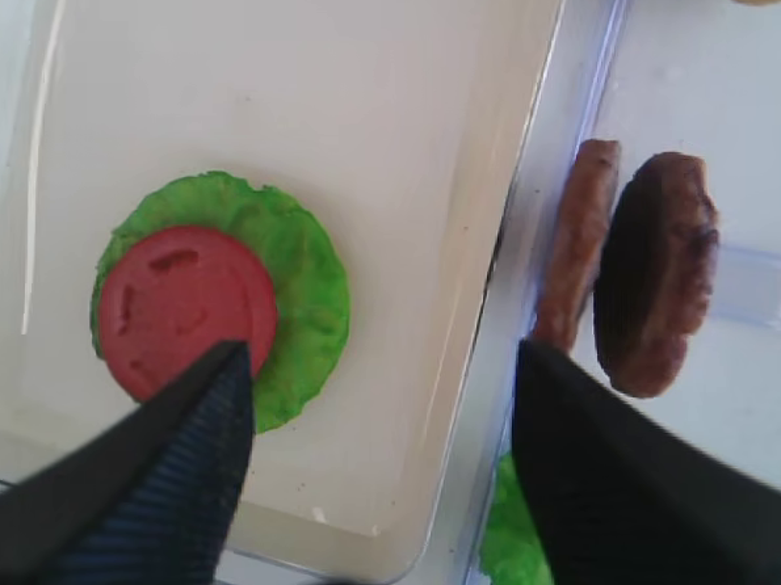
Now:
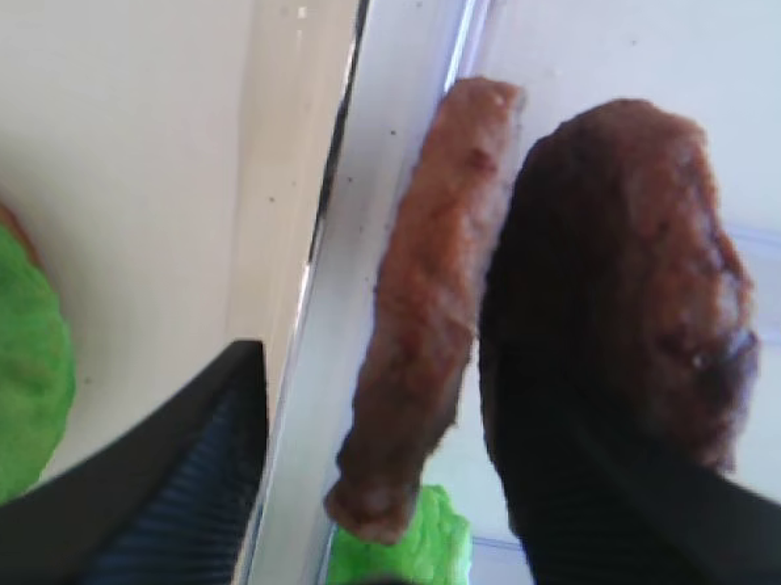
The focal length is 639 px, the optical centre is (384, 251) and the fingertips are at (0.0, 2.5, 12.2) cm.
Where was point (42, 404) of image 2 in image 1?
[328, 341]
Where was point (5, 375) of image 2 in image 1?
[309, 324]
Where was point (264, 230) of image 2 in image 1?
[460, 245]
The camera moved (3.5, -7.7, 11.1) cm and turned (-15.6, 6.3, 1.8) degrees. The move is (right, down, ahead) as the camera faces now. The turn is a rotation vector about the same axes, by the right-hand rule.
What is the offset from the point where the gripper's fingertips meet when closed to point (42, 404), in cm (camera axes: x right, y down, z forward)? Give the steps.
Match in image 1: (328, 341)
Lens distortion: small
Corrected for the turn = (328, 341) rotated by (15.6, -6.3, -1.8) degrees = (256, 169)
Shift in y = 169 − 404 = -235 px
Pixels from centre = 169 − 251 = -82 px
Depth = (focal length × move down − pixels from centre × move ahead) / shift = (639 × (-7.7) − (-82) × 11.1) / (-235) = (-4920.3 − (-910.2)) / (-235) = -4010.1 / (-235) = 17.1 cm
Right of the camera ≈ -9.0 cm
Down from the camera ≈ 4.1 cm
Offset = (right, down, depth) − fingertips = (-9.0, 4.1, 17.1) − (0.0, 2.5, 12.2) = (-9.0, 1.6, 4.9) cm
Is that point where the fingertips would close? no
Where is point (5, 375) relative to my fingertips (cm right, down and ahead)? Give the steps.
Match in image 1: (309, 324)
Lens distortion: small
Corrected for the turn = (309, 324) rotated by (15.6, -6.3, -1.8) degrees = (235, 152)
Shift in x = 235 − 5 = 230 px
Pixels from centre = 235 − 384 = -149 px
Depth = (focal length × move right − pixels from centre × move ahead) / shift = (639 × 3.5 − (-149) × 11.1) / 230 = (2236.5 − (-1653.9)) / 230 = 3890.4 / 230 = 16.9 cm
Right of the camera = (x − centre x) × depth / focal length = (5 − 384) × 16.9 / 639 = -10.0 cm
Down from the camera = (y − centre y) × depth / focal length = (375 − 251) × 16.9 / 639 = 3.3 cm
Offset = (right, down, depth) − fingertips = (-10.0, 3.3, 16.9) − (0.0, 2.5, 12.2) = (-10.0, 0.8, 4.7) cm
Is that point where the fingertips would close? no
